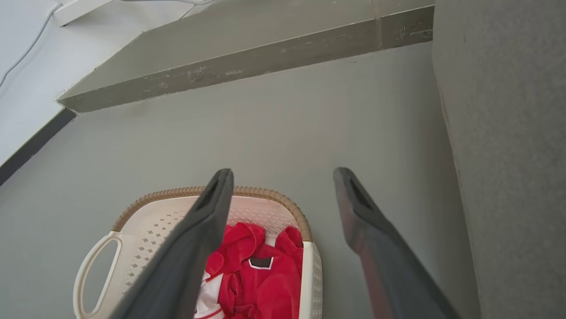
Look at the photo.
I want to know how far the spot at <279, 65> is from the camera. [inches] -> 22.4 inches or so.
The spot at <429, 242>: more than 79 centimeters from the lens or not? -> No.
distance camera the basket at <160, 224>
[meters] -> 0.344 meters.
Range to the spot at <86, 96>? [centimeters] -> Estimated at 76.6 centimeters.
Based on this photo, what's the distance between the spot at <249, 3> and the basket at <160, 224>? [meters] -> Best guess: 0.590 meters.
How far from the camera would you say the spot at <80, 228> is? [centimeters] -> It's about 56.9 centimeters away.
